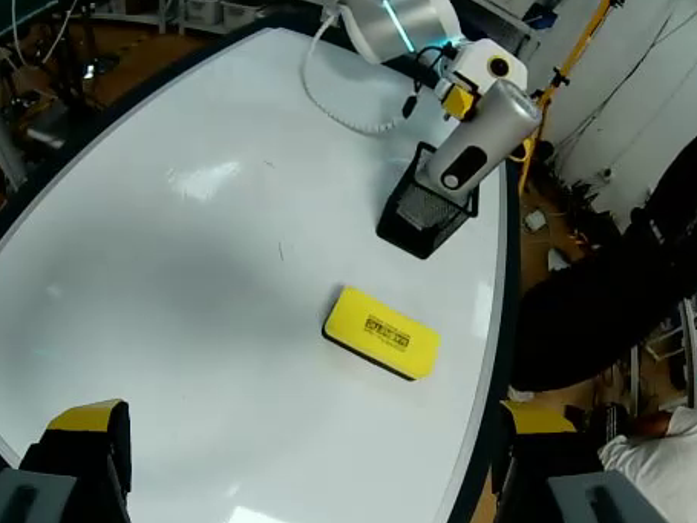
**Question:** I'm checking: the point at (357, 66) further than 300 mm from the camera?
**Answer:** yep

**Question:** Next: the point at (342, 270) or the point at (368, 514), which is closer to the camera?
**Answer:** the point at (368, 514)

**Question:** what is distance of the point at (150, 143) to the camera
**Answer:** 342 mm

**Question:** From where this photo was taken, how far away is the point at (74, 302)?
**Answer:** 227 mm

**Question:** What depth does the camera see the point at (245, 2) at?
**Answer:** 1597 mm

